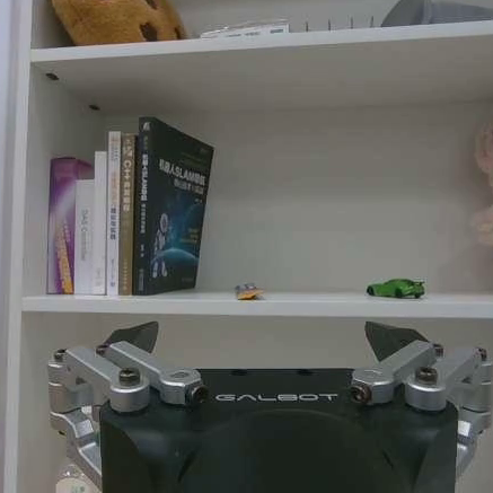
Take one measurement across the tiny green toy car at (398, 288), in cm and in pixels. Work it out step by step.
Physical size ≈ 7.6 cm
Edges: (367, 288), (424, 288)
Apparent size = 424 − 367 = 57 px
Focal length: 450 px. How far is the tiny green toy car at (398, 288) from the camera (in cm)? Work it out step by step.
Distance = focal length × physical size / apparent size = 450 × 7.6 / 57 = 60.0 cm
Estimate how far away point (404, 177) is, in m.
0.77
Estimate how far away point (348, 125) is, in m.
0.78
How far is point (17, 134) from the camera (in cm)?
61.3
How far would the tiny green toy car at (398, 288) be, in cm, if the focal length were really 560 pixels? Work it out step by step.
Distance = focal length × physical size / apparent size = 560 × 7.6 / 57 = 74.7 cm
